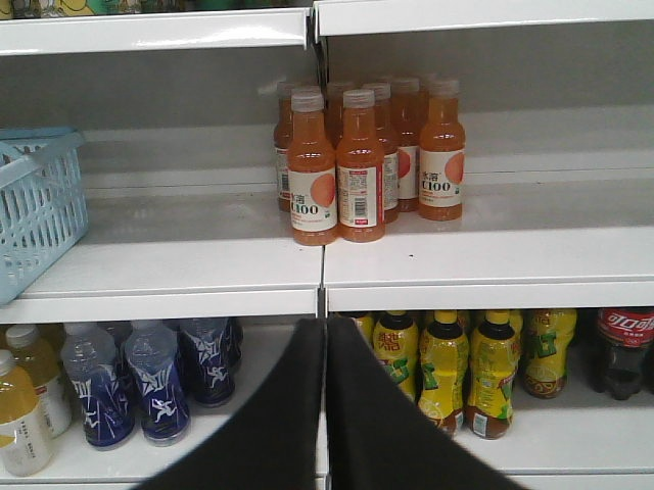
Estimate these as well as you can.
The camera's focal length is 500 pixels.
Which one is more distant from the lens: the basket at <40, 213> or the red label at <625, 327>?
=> the red label
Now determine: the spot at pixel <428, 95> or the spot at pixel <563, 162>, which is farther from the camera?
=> the spot at pixel <563, 162>
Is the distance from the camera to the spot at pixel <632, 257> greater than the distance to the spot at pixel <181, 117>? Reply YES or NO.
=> NO
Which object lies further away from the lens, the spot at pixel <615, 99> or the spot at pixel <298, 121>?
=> the spot at pixel <615, 99>
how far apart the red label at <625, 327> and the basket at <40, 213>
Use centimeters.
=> around 82.1 centimeters
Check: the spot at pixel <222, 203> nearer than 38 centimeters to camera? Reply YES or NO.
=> NO
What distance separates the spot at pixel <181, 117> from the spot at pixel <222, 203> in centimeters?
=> around 16.4 centimeters
